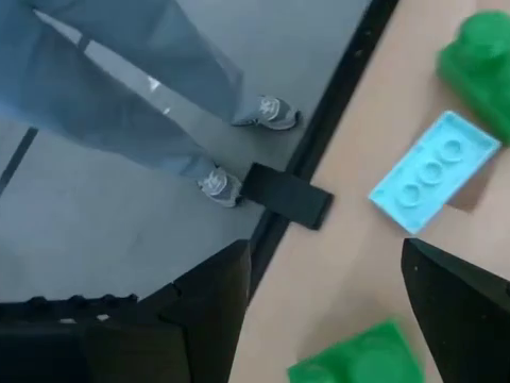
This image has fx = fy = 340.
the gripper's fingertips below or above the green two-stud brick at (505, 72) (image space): below
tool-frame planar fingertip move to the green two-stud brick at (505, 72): 89mm right / 53mm up
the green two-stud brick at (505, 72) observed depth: 160mm
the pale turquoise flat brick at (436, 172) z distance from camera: 179mm
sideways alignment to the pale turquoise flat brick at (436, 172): 65mm right
